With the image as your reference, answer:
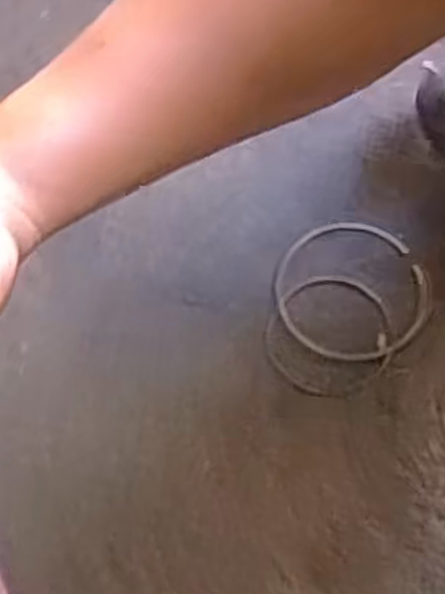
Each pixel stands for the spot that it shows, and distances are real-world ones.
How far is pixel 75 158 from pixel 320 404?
449 millimetres

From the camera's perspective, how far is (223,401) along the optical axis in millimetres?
759

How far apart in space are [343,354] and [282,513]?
13.4 centimetres

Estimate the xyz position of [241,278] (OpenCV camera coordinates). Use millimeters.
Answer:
(15, -16, 787)

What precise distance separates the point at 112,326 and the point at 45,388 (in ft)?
0.24

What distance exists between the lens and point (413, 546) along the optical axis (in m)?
0.71

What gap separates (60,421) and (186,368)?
11.1 cm

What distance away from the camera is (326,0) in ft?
1.13

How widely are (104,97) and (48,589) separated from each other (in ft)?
1.57

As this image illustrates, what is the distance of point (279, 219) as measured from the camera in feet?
2.62

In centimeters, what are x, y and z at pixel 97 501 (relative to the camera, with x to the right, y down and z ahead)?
(-9.8, 15.9, 73.5)

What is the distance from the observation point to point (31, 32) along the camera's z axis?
90.9 cm

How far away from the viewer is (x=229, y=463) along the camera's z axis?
742 millimetres

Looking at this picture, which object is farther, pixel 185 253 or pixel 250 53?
pixel 185 253

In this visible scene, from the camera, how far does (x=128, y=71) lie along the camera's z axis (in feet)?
1.11

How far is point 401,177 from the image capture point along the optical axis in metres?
0.80

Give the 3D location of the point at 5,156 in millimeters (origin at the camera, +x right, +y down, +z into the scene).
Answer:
(-78, -51, 329)

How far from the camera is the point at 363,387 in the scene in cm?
74.9

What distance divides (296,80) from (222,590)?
456 mm

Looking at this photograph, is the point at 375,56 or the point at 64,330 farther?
the point at 64,330

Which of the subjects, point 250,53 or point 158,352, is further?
point 158,352
